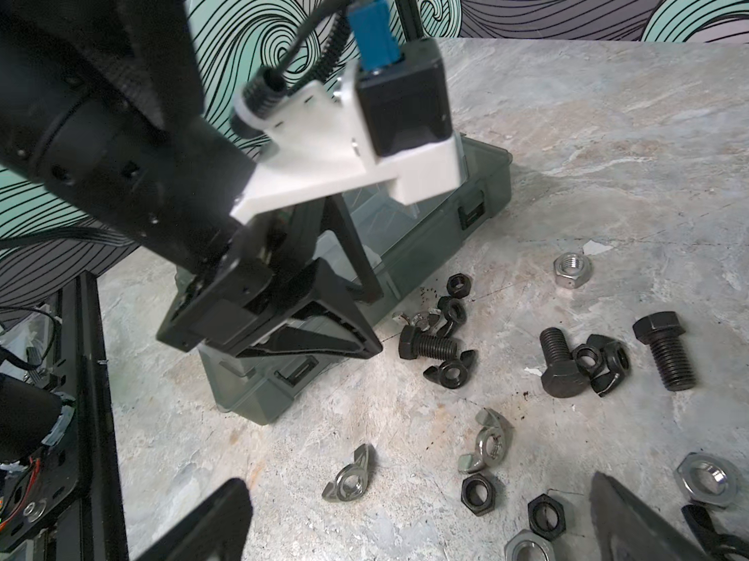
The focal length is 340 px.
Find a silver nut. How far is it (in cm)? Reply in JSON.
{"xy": [573, 268], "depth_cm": 26.5}
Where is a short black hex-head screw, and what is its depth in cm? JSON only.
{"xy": [659, 329], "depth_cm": 20.1}
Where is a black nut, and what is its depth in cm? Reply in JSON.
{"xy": [543, 529], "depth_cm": 17.9}
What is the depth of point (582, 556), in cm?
17.1
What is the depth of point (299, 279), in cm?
14.8
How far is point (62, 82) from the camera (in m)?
0.103
